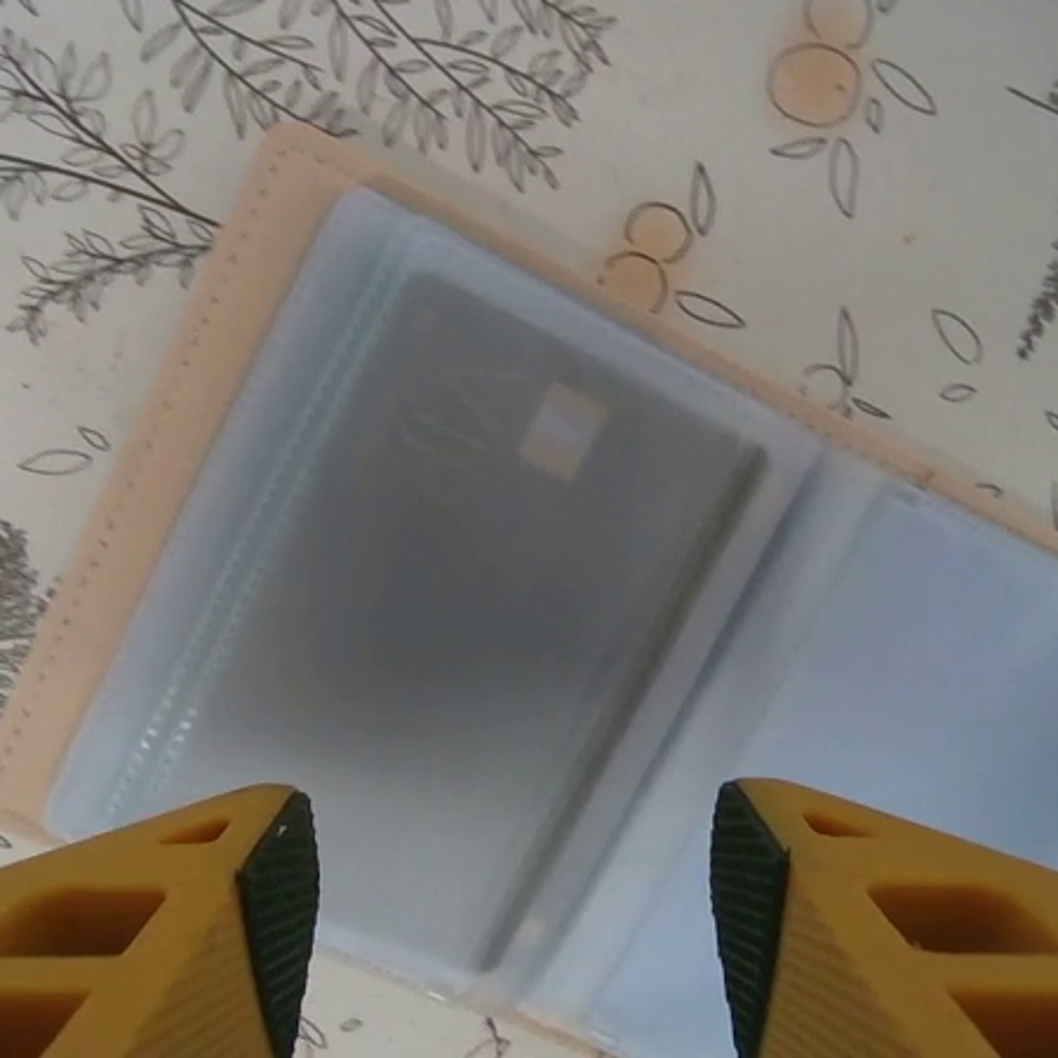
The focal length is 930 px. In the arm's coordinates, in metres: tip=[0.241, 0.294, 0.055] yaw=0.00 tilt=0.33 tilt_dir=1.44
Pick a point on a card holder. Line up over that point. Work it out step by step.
Card holder: at (452, 553)
Where the gripper would land: (502, 683)
Gap right in the picture ≈ -0.007 m
Gap up in the picture ≈ 0.019 m
Picture right, in the arm's axes = (cos(yaw), sin(yaw)) = (cos(0.00), sin(0.00)) = (1.000, 0.000)
Picture up, in the arm's axes = (-sin(yaw), cos(yaw)) = (0.000, 1.000)
Move = gap right · picture right + gap up · picture up = -0.007 · (1.000, 0.000) + 0.019 · (0.000, 1.000) = (-0.007, 0.019) m
Target = tip + move = (0.241, 0.294) + (-0.007, 0.019) = (0.234, 0.313) m
Distance to move = √((-0.007)² + 0.019²) = 0.02025 m
Lined up before the move (within 0.02 m)? 0.02025 ≥ 0.02, so no
